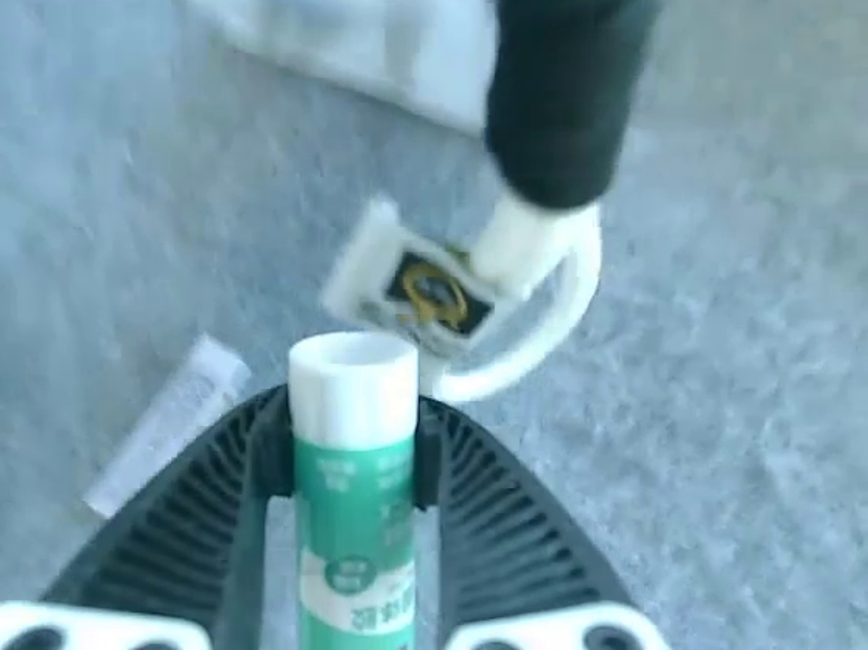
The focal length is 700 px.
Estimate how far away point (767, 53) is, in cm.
27.0
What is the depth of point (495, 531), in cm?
9.3
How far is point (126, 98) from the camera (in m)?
0.275
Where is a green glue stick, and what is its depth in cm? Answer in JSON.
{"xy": [350, 493], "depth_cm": 11.4}
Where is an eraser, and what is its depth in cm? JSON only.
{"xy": [170, 426], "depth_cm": 22.7}
